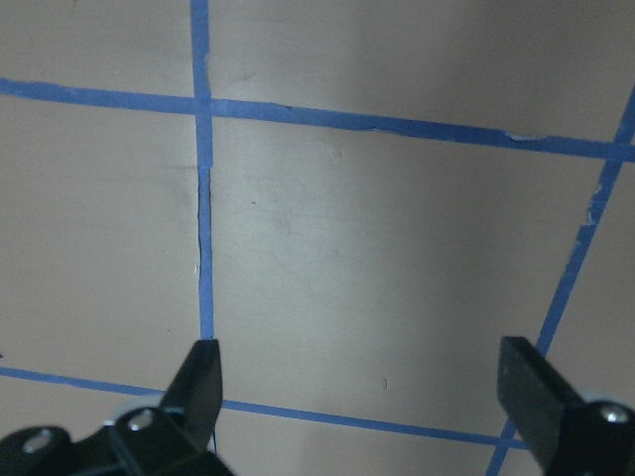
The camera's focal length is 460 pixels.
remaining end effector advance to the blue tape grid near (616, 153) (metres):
0.122
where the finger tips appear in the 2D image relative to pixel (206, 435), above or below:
above
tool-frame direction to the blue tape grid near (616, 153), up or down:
up
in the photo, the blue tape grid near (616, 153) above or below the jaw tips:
above
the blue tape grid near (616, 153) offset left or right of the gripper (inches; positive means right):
5.9
